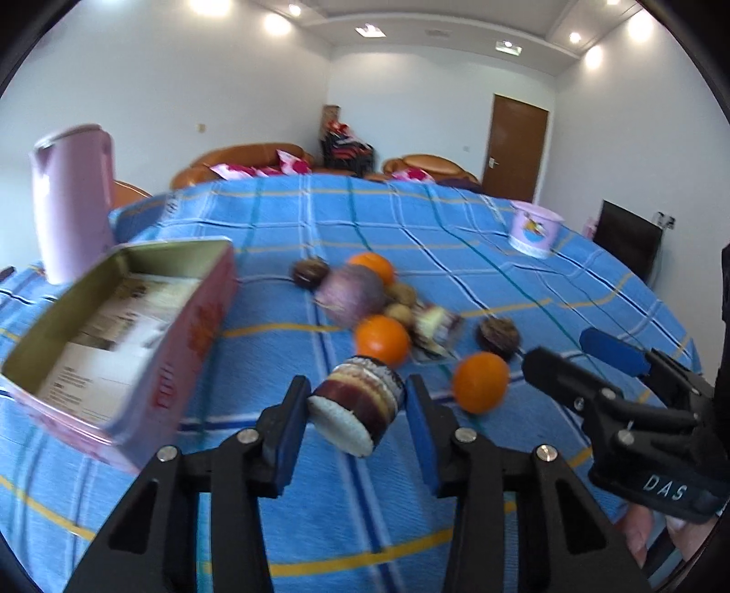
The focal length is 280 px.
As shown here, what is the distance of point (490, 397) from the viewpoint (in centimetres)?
14.0

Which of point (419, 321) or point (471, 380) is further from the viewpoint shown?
point (419, 321)

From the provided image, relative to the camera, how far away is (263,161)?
251.3 centimetres

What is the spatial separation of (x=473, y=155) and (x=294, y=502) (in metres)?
4.44

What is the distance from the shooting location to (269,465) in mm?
68

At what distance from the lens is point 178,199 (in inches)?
14.60

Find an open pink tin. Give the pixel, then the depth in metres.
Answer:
(123,328), 0.177 metres

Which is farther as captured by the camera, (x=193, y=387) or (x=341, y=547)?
(x=193, y=387)

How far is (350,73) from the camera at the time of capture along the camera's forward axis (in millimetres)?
3234

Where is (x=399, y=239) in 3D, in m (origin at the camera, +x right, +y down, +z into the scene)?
(0.060, -0.102, 0.381)

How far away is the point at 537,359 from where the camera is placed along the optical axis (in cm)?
10.8

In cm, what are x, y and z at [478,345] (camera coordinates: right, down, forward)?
(9.6, 2.7, 20.5)

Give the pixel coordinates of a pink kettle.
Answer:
[73,200]

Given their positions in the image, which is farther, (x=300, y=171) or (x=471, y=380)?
(x=300, y=171)

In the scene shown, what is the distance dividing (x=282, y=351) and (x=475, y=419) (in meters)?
0.13

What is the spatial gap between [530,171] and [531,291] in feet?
14.20

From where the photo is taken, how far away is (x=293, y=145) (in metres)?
3.05

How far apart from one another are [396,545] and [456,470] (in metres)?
0.06

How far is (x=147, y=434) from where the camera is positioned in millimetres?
92

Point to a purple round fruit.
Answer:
(351,292)
